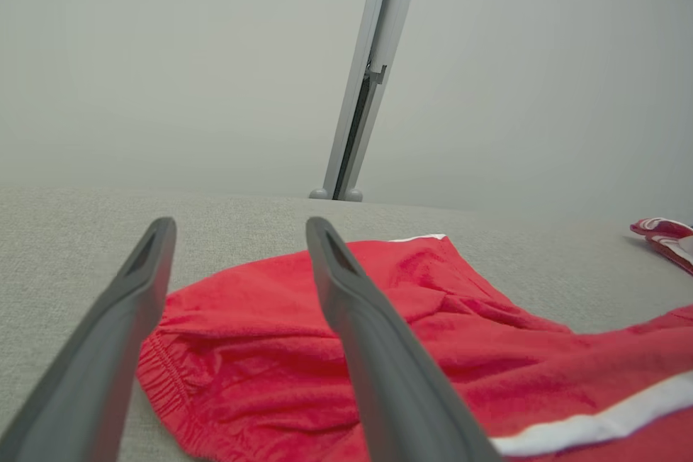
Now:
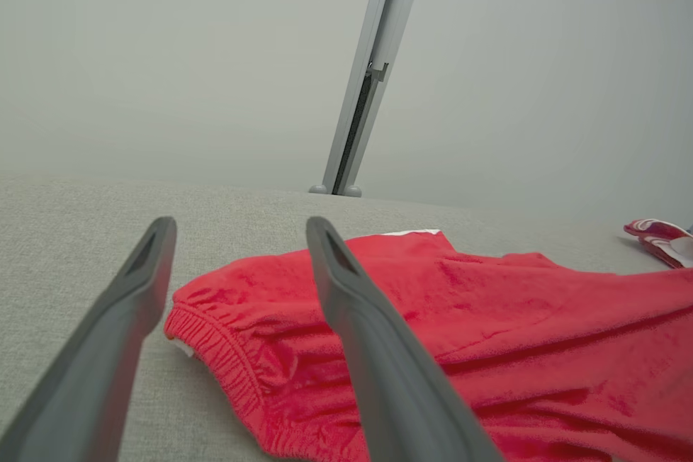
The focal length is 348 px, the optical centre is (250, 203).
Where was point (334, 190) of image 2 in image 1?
[334, 196]
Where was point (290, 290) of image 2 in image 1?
[292, 303]
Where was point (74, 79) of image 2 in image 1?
[71, 88]
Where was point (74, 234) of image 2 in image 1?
[71, 249]
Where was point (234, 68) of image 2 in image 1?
[232, 73]
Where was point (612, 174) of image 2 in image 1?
[615, 171]
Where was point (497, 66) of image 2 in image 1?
[497, 65]
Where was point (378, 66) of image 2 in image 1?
[376, 68]
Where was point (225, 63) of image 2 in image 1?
[222, 69]
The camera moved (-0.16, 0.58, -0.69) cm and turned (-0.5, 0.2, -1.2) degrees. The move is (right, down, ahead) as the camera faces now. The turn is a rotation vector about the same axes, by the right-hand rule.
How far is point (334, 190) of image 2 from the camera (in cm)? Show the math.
In image 1: (334, 196)
Lens distortion: small
With the camera's turn undone = (334, 196) rotated by (0.5, -0.2, 1.2) degrees = (333, 195)
Shift in y = 195 - 190 = 5 px, too small to triangulate
Depth by eye: about 81.9 cm
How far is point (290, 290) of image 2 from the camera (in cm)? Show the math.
In image 1: (292, 303)
Lens distortion: small
With the camera's turn undone = (292, 303) rotated by (0.5, -0.2, 1.2) degrees = (289, 301)
Shift in y = 301 - 290 = 11 px
Pixels from centre = 301 - 203 = 98 px
Depth = (focal length * move down - pixels from centre * move ahead) / shift = (348 * 0.58 - 98 * (-0.69)) / 11 = (201.84 - (-67.62)) / 11 = 269.46 / 11 = 24.5 cm
